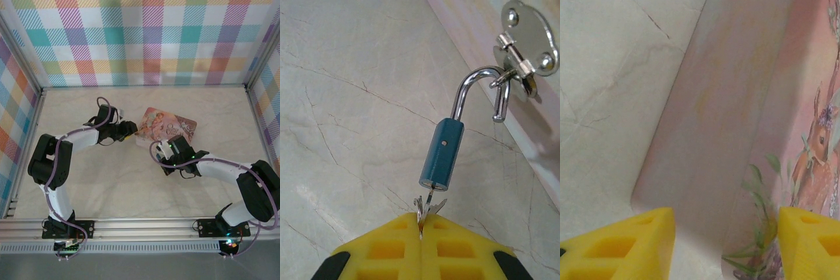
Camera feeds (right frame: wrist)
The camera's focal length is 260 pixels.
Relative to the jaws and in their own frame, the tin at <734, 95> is 0.5 cm right, 3.1 cm up and 4.6 cm forward.
